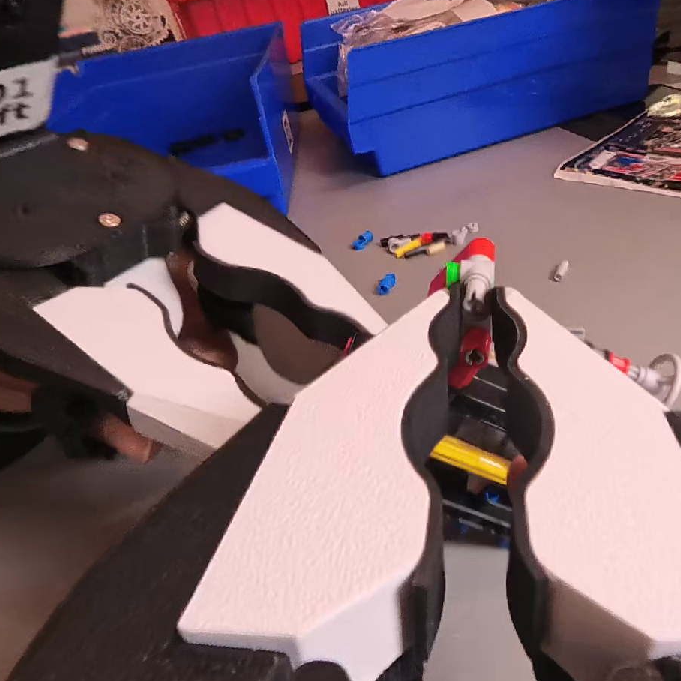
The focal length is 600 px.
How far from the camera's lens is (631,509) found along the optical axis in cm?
7.1

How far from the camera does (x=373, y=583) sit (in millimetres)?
69

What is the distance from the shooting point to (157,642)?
6.9 centimetres

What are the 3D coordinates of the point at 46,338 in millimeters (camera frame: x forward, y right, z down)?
(189, -75, 0)

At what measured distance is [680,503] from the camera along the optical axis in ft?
0.229

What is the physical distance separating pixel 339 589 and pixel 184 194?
0.625ft

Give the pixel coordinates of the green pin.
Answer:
(453, 272)

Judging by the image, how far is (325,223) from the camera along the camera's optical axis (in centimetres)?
47.1

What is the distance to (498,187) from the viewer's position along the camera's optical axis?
0.445 metres

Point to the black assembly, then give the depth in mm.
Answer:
(475, 424), 162 mm

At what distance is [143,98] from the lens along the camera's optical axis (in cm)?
70.5

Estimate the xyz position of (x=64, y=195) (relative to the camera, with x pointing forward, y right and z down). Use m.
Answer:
(0.220, -0.082, -0.046)

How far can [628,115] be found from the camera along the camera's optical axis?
499mm
